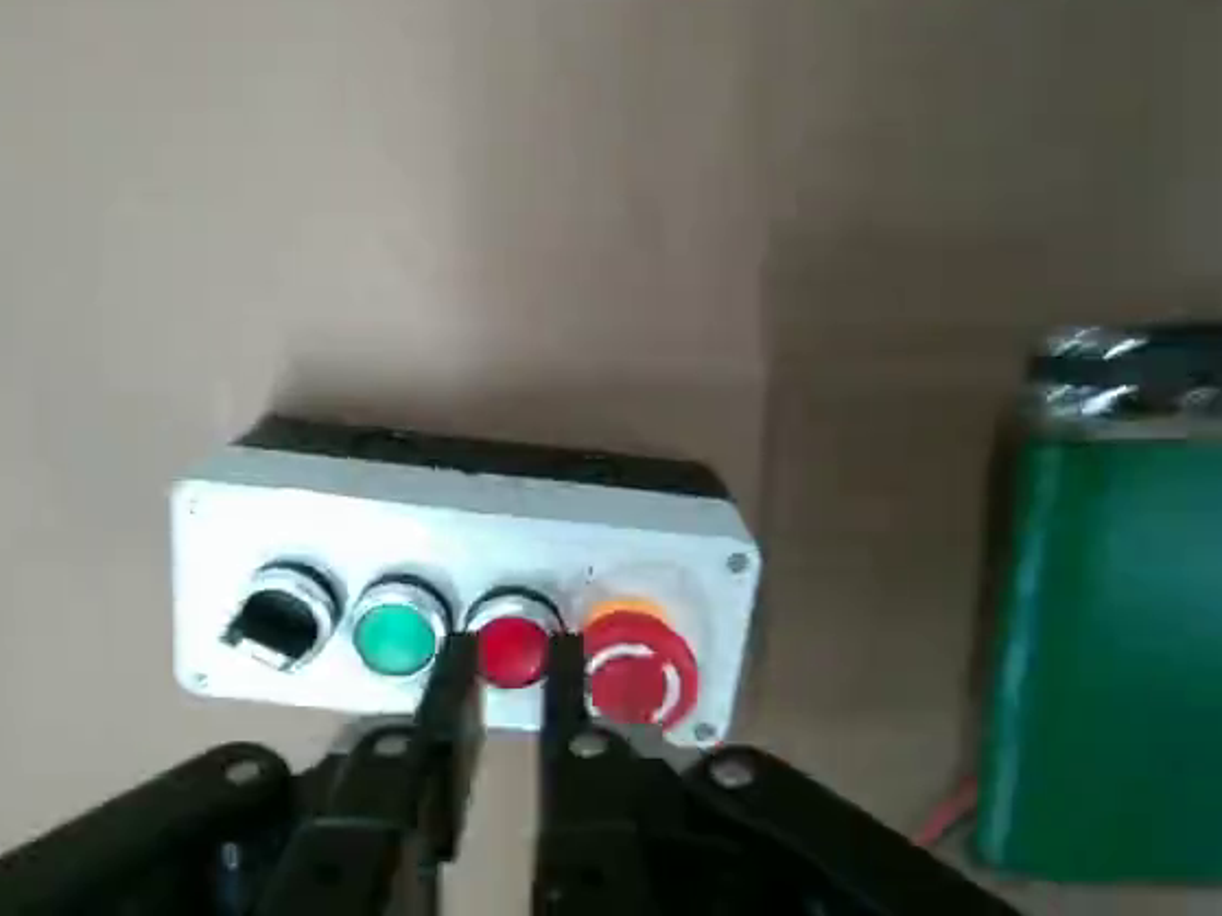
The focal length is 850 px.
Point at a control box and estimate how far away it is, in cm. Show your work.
Pixel: (335, 545)
Edges: (174, 550), (750, 612)
Size in the image = sqrt((750 - 174)**2 + (612 - 550)**2) = 579 px
Physical size ~ 16.9 cm
Depth = focal length * physical size / size in the image = 850 * 16.9 / 579 = 24.8 cm
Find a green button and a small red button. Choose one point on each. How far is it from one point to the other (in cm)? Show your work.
Green button: at (394, 641), depth ~ 23.9 cm
Small red button: at (510, 641), depth ~ 23.9 cm
Offset in the image plane ~ 3.3 cm
Depth offset = 23.9 - 23.9 = 0.0 cm
Total distance = sqrt(offset in the image plane**2 + depth offset**2) = sqrt(3.3**2 + 0.0**2) = 3.3 cm
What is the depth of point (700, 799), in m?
0.105
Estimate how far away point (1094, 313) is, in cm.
29.0
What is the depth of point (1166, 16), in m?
0.265
